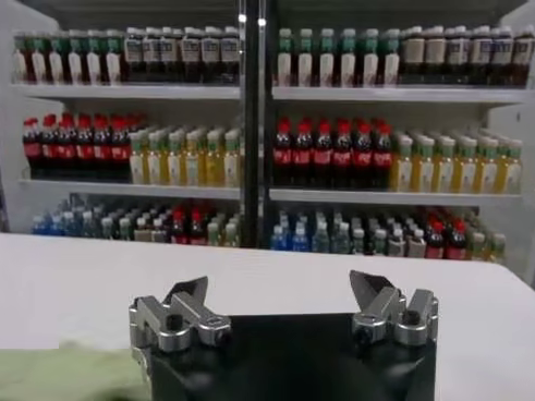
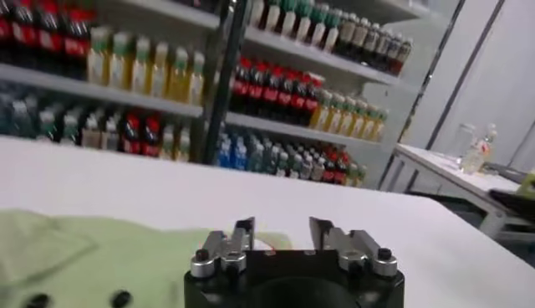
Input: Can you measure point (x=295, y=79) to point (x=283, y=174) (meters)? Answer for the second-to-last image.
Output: 0.34 metres.
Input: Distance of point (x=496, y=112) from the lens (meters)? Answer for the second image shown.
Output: 2.76 metres.
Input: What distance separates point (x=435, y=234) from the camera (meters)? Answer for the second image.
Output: 0.51 metres.
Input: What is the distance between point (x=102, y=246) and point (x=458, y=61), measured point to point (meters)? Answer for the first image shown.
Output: 1.21 metres.
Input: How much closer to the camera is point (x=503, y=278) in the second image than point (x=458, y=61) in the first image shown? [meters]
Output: 0.76 metres.
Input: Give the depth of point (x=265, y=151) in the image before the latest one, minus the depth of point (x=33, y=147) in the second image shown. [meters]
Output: 0.85 metres.
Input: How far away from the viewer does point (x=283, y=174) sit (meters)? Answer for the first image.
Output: 1.32 metres.
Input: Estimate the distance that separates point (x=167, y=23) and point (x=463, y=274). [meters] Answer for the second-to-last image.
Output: 1.48 metres.
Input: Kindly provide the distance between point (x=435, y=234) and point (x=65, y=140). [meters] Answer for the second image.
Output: 1.24 metres.
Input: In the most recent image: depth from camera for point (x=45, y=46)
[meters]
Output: 0.94 metres.
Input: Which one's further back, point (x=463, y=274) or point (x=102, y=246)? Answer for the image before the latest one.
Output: Point (x=102, y=246).
